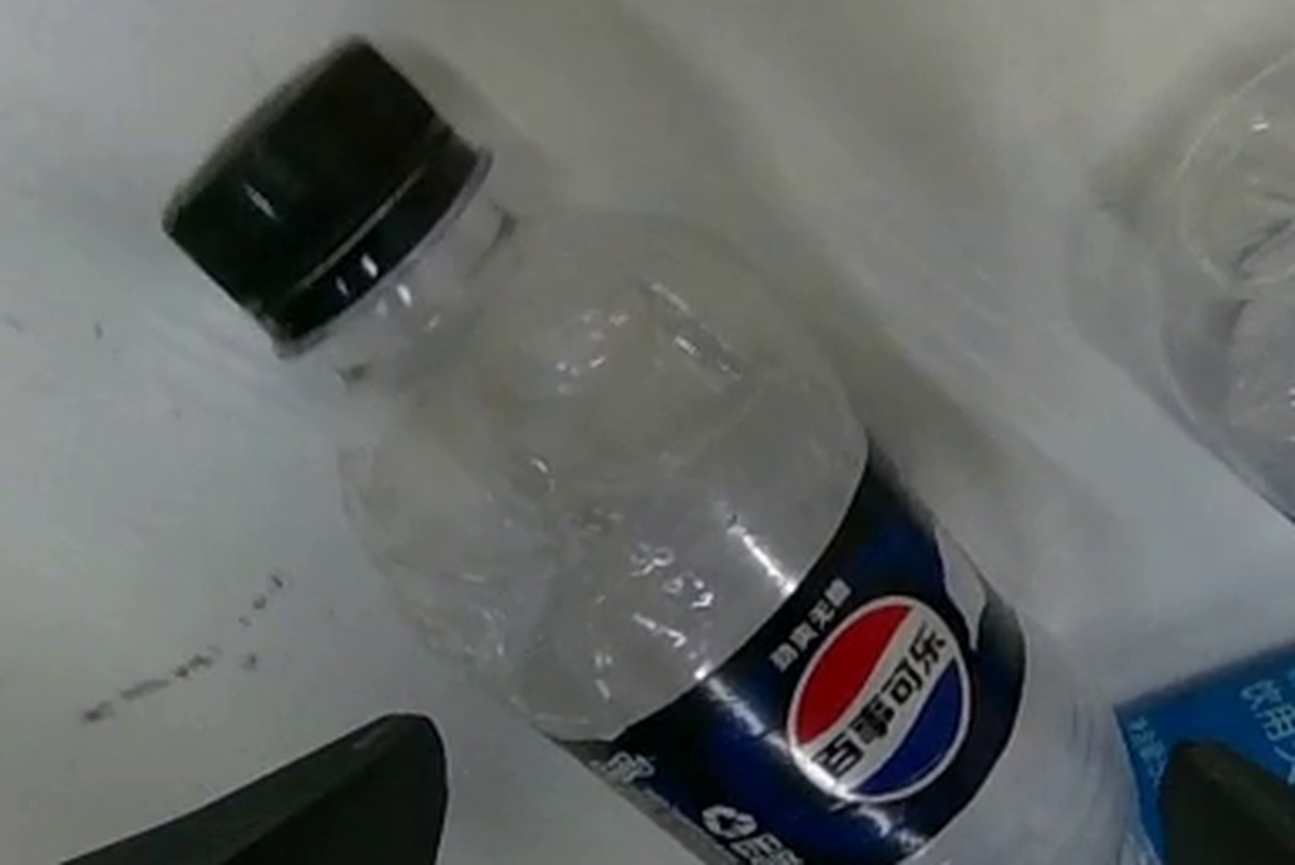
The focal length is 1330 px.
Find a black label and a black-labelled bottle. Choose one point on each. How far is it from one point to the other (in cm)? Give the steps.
Black label: at (835, 745), depth ≈ 16.2 cm
Black-labelled bottle: at (620, 496), depth ≈ 15.0 cm
Offset in the image plane ≈ 3.8 cm
Depth offset = 16.2 - 15.0 = 1.2 cm
Total distance = √(offset in the image plane² + depth offset²) = √(3.8² + 1.2²) = 4.0 cm
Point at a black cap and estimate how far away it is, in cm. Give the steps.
Position in the image: (344, 173)
Edge pixels: (225, 287), (420, 92)
Span in the image = √((420 - 225)² + (287 - 92)²) = 276 px
Actual span ≈ 3.0 cm
Distance = focal length · actual span / span in the image = 1330 · 3.0 / 276 = 14.5 cm
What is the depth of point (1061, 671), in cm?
19.5
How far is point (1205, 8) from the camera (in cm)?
18.1
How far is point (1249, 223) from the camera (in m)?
0.167
